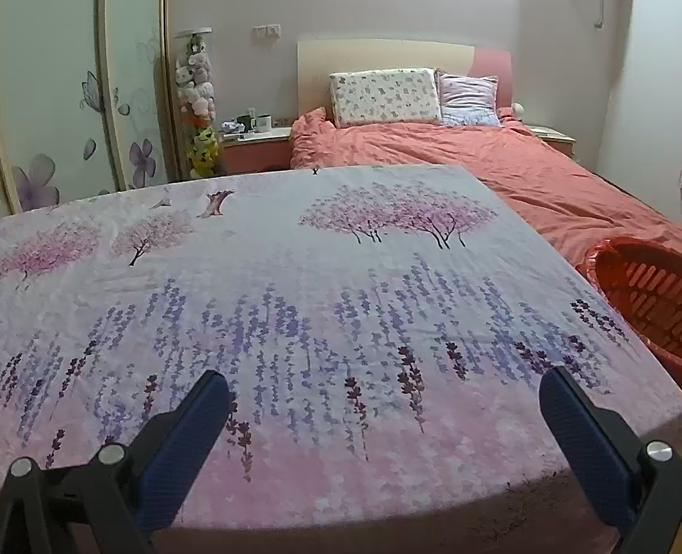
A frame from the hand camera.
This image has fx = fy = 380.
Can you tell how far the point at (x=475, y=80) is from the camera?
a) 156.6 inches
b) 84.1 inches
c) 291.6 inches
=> b
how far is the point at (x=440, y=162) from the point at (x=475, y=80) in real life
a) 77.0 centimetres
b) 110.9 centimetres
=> b
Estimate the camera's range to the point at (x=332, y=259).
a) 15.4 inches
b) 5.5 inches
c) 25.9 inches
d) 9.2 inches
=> a
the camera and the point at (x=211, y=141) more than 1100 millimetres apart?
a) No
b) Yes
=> b
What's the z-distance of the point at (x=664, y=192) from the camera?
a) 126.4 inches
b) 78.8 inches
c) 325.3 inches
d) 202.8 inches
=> b
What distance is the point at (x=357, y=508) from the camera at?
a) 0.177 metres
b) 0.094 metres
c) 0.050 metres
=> a
